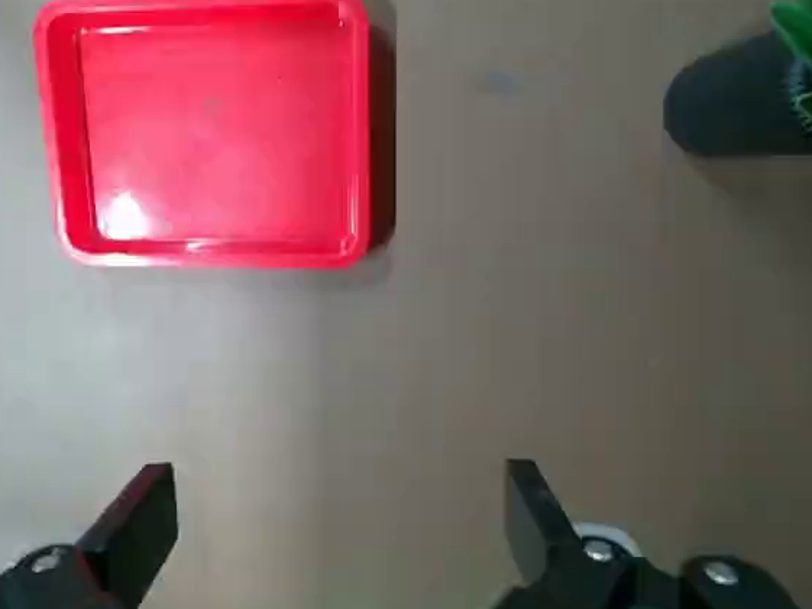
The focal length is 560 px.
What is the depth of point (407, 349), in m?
0.594
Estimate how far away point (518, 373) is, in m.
0.586
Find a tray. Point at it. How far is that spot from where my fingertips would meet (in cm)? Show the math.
Where the fingertips would meet: at (344, 466), depth ~ 15.6 cm
Tray: at (214, 138), depth ~ 57.2 cm
Forward = object depth - fingertip depth = 57.2 - 15.6 = 41.6 cm
Right of the fingertips ~ -15.6 cm
Down from the fingertips ~ -19.0 cm
Straight-line distance = sqrt(forward**2 + right**2 + down**2) = sqrt(41.6**2 + (-15.6)**2 + (-19.0)**2) = 48.3 cm
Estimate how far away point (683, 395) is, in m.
0.571
